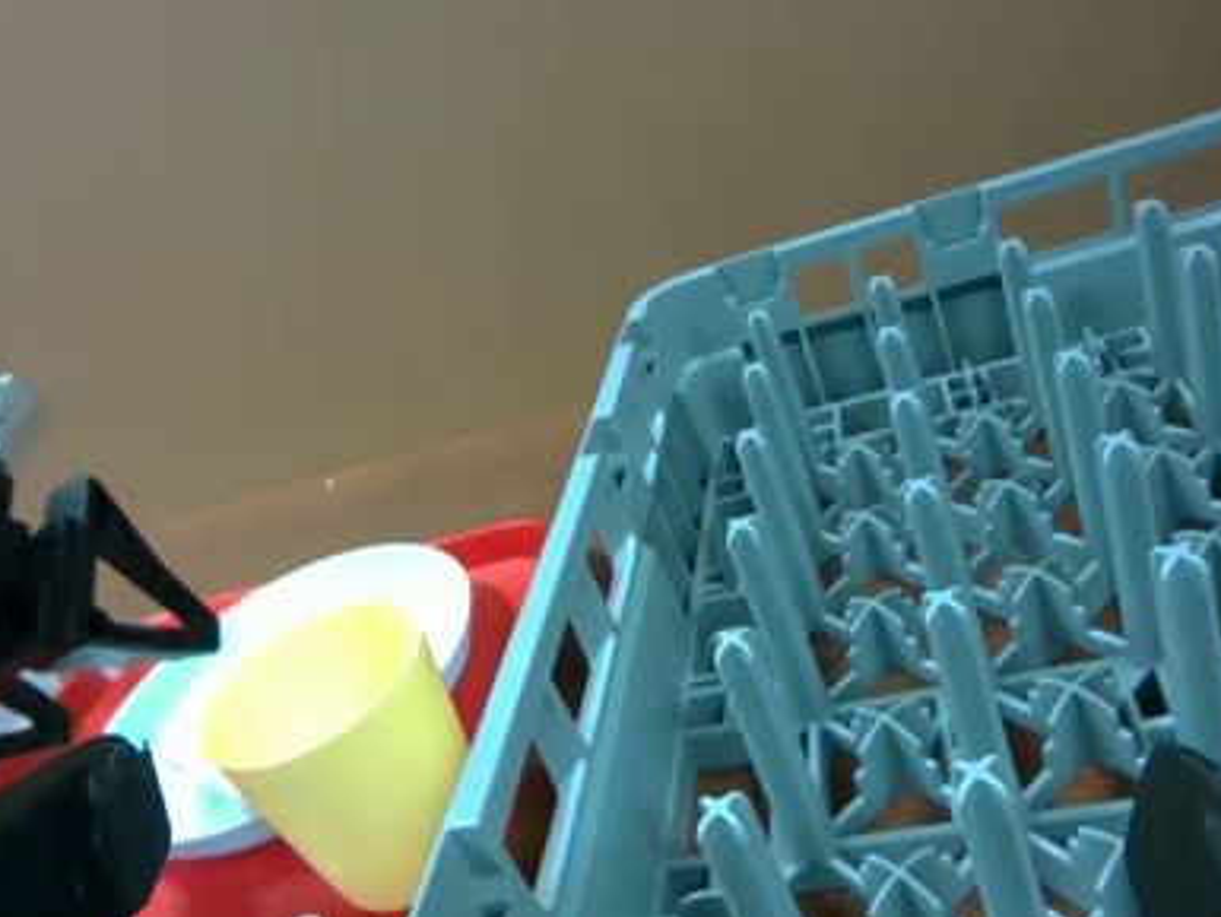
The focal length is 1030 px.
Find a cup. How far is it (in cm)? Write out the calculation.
Position in the image: (347, 731)
Edges: (273, 828), (440, 673)
Span in pixels = sqrt((440 - 273)^2 + (828 - 673)^2) = 228 px
Actual span: about 6.8 cm
Depth = focal length * actual span / span in pixels = 1030 * 6.8 / 228 = 30.7 cm
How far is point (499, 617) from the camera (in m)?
0.467
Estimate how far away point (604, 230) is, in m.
0.616
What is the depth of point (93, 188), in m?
0.648
